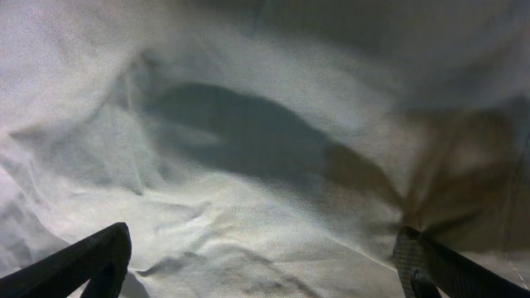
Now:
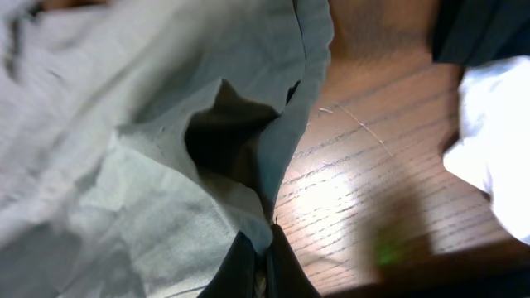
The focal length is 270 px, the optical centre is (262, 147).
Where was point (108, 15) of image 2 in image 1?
out of view
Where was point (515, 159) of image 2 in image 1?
out of view
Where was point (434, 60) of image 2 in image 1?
out of view
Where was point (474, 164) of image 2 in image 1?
out of view
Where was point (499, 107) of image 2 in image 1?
out of view
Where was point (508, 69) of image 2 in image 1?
out of view
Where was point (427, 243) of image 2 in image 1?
out of view
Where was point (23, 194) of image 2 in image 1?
out of view
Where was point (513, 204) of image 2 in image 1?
out of view
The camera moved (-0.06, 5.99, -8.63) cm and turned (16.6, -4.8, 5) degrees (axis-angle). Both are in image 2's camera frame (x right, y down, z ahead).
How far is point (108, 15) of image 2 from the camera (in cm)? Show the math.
Match in image 1: out of view, so can't triangulate
Estimated depth ≈ 22.1 cm
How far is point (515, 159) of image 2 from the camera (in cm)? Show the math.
Match in image 1: out of view, so can't triangulate
Estimated depth ≈ 14.6 cm
